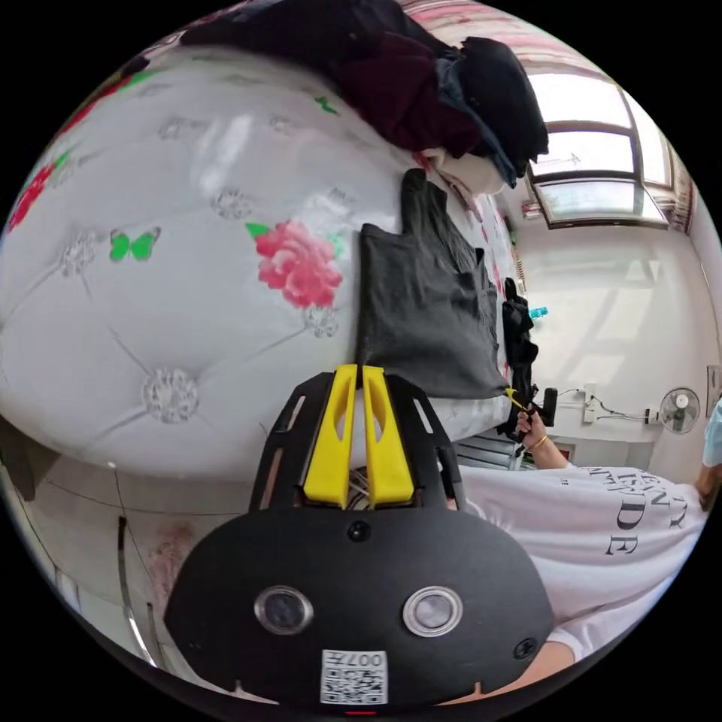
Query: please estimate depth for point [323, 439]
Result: Estimated at 7.7 cm.
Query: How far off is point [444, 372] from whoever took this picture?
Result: The camera is 30.4 cm from point [444, 372].
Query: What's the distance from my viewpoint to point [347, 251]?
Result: Roughly 19.3 cm from the viewpoint.
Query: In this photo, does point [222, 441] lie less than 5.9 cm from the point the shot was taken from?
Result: nope
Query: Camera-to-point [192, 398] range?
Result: Point [192, 398] sits about 10.4 cm away.
